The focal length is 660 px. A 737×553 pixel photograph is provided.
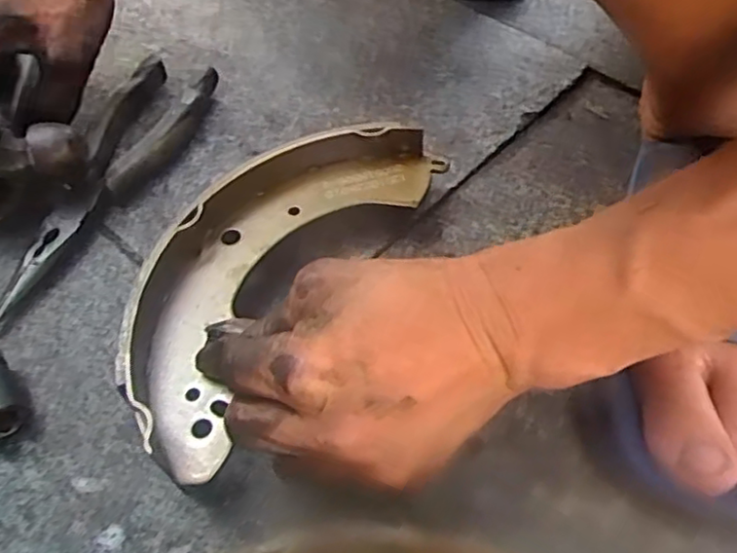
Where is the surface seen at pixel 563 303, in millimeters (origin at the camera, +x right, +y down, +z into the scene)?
(68, 9, 226)

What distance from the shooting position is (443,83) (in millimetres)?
437

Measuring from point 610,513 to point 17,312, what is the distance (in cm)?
29.8

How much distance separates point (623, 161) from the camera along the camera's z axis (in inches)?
15.35

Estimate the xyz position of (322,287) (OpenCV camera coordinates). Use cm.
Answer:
(-1.7, 0.4, 25.3)

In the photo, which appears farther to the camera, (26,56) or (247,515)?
(26,56)

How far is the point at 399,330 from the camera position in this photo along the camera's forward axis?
0.233 m

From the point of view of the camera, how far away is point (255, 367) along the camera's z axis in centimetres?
23.6

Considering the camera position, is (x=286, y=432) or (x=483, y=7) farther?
(x=483, y=7)

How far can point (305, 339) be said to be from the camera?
0.224m

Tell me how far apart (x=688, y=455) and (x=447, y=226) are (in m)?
0.173

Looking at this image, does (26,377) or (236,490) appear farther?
(26,377)

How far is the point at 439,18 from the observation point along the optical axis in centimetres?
48.6

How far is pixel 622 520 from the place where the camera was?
0.867 feet

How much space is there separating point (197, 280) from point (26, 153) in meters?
0.120

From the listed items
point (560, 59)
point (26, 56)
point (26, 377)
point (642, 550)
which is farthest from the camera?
point (560, 59)

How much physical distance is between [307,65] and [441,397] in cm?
29.6

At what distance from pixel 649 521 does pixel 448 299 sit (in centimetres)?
12.6

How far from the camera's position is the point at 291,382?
21.7 cm

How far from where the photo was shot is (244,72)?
45.3cm

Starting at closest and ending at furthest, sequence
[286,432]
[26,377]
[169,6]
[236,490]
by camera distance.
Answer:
[286,432] → [236,490] → [26,377] → [169,6]

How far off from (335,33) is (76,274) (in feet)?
0.810

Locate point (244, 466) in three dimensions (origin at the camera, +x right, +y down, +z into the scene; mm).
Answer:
(-54, 83, 291)
